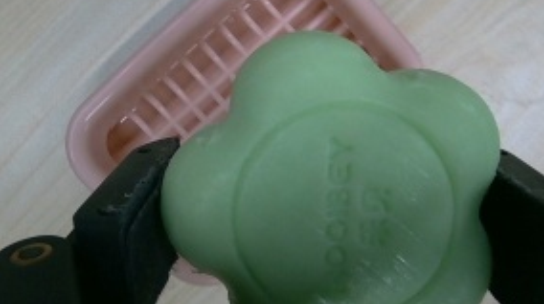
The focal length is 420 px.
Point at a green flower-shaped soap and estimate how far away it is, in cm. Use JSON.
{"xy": [332, 207], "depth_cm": 7.3}
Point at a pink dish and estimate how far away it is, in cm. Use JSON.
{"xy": [190, 73], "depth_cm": 16.3}
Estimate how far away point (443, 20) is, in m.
0.18
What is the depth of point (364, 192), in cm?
7.2
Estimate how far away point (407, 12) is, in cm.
18.2
